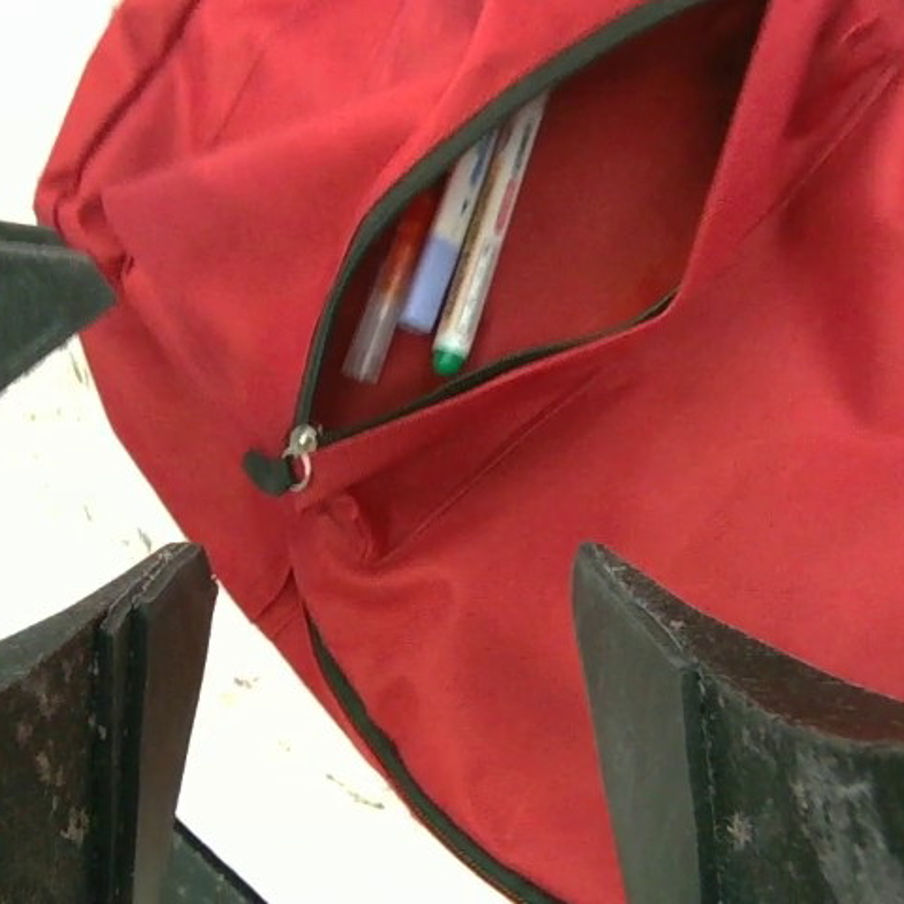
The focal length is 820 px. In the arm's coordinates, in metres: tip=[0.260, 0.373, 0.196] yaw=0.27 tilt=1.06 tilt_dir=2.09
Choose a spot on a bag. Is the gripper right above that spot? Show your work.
Bag: pixel (831, 385)
Where the gripper would land: (548, 561)
Offset right in the image ≈ 0.082 m
Offset up in the image ≈ 0.048 m
Image right, in the arm's axes = (cos(yaw), sin(yaw)) = (cos(0.27), sin(0.27)) = (0.964, 0.267)
Image up, in the arm's axes = (-sin(yaw), cos(yaw)) = (-0.267, 0.964)
Move = offset right × image right + offset up × image up = 0.082 × (0.964, 0.267) + 0.048 × (-0.267, 0.964) = (0.066, 0.068) m
Target = tip + move = (0.260, 0.373) + (0.066, 0.068) = (0.326, 0.441) m
Length of the move = √(0.066² + 0.068²) = 0.095 m
Lined up (within 0.02 m)? 0.095 ≥ 0.02, so no
